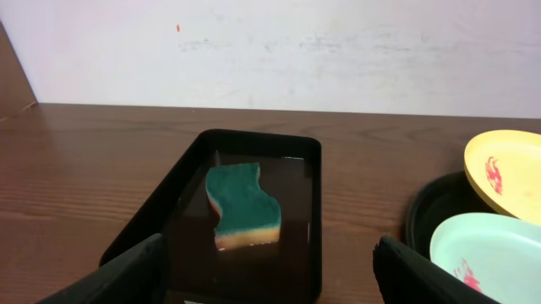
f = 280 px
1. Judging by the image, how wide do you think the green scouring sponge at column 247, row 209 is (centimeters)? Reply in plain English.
The green scouring sponge at column 247, row 209 measures 6.9 centimeters across.
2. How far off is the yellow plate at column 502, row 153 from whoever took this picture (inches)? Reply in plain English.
From the viewpoint of this photo, the yellow plate at column 502, row 153 is 15.6 inches away.
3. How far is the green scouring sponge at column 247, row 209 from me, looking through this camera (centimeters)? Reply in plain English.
The distance between the lens and the green scouring sponge at column 247, row 209 is 30.1 centimeters.
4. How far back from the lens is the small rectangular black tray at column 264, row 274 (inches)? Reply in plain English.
Seen from the camera, the small rectangular black tray at column 264, row 274 lies at a depth of 10.4 inches.
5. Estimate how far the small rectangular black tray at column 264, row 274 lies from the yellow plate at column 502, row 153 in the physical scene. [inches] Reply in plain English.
The segment joining the yellow plate at column 502, row 153 and the small rectangular black tray at column 264, row 274 has a length of 15.2 inches.
